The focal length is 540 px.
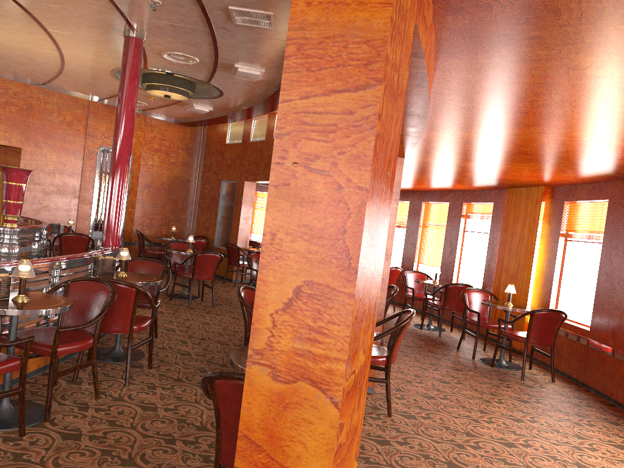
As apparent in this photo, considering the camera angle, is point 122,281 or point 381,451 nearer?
point 381,451

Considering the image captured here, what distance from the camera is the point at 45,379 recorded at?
403cm

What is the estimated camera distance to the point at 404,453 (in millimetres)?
3506

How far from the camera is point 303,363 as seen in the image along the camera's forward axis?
137 cm

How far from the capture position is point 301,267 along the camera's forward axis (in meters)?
1.37

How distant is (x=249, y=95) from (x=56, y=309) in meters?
5.77

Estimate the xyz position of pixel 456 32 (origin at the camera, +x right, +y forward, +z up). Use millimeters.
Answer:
(586, 2198, 850)

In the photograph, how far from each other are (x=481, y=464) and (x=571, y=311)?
361 cm

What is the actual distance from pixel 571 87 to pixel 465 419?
2717 mm

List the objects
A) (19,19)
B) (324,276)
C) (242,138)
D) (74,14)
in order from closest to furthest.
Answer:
(324,276), (74,14), (19,19), (242,138)

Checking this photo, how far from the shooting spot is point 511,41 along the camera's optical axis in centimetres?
222

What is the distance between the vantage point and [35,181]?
9.59m

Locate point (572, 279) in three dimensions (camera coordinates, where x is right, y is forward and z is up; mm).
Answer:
(3122, 6475, -454)

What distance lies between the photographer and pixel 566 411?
4.90 meters

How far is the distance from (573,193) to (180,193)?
27.0 ft

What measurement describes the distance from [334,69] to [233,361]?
1.60 metres

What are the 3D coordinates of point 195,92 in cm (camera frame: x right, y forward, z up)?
(-192, 891, 245)

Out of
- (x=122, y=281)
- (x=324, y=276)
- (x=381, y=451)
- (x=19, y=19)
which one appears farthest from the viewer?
(x=19, y=19)

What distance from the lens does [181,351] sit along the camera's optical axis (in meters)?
5.25

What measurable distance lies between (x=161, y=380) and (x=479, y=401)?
109 inches

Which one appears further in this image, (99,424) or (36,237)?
(36,237)

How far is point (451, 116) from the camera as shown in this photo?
12.2ft

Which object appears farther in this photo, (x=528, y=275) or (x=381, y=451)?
(x=528, y=275)
